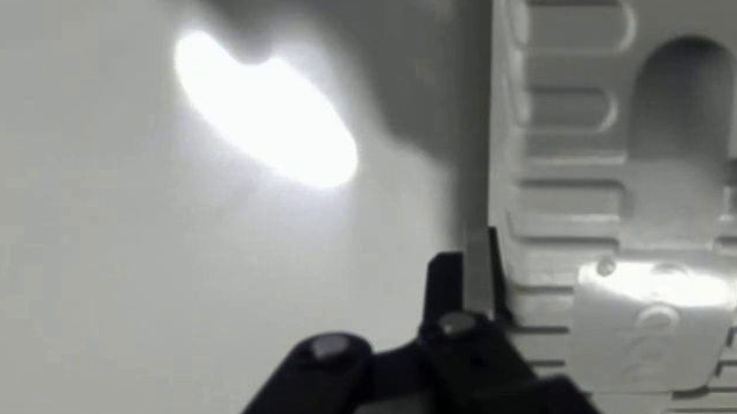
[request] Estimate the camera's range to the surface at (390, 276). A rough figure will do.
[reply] 0.22 m
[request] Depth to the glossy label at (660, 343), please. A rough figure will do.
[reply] 0.15 m
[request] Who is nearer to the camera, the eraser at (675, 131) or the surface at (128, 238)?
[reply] The eraser at (675, 131)
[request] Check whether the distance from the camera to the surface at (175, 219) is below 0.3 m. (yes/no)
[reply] Yes
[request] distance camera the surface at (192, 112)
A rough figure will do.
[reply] 0.18 m
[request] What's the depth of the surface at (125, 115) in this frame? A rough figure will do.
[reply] 0.18 m
